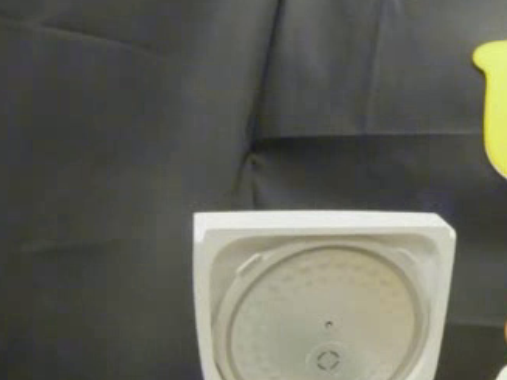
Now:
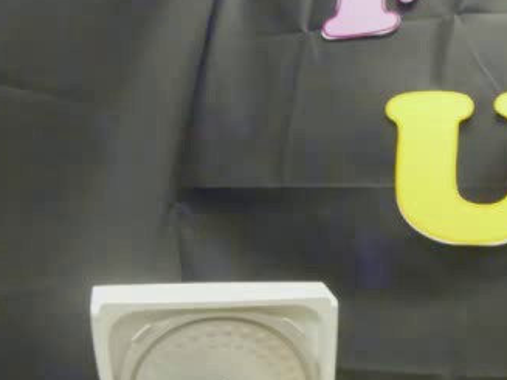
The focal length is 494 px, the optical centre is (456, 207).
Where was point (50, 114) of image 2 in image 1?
[122, 62]
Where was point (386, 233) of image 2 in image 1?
[474, 180]
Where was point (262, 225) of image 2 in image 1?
[344, 175]
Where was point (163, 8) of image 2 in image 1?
out of view
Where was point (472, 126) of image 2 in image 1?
out of view
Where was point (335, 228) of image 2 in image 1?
[419, 176]
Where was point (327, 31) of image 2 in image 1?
out of view
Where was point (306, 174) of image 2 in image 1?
[390, 123]
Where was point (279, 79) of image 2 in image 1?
[360, 31]
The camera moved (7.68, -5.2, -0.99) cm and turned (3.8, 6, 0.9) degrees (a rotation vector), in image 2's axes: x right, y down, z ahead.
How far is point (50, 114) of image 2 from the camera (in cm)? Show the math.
In image 1: (122, 62)
Lens distortion: too large to triangulate
Estimated depth ≈ 73.3 cm
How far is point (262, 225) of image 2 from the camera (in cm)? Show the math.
In image 1: (344, 175)
Lens distortion: too large to triangulate
Estimated depth ≈ 104.5 cm
